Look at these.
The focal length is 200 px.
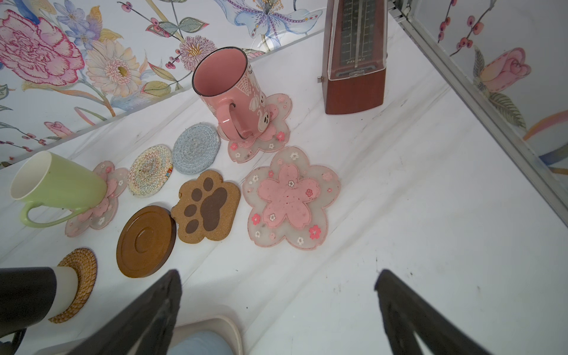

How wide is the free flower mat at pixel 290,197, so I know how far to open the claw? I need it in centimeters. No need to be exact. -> 14 cm
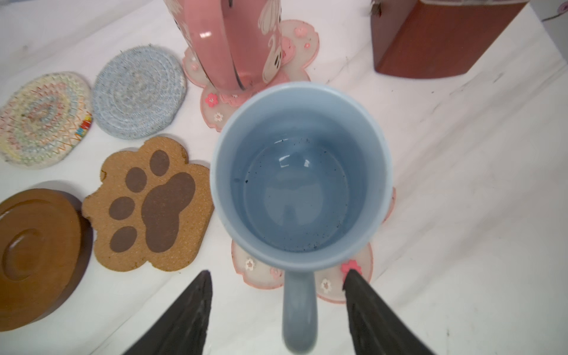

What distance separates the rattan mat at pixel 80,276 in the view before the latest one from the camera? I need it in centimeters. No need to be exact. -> 34 cm
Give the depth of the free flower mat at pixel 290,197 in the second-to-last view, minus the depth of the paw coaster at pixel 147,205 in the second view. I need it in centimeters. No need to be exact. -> 12 cm
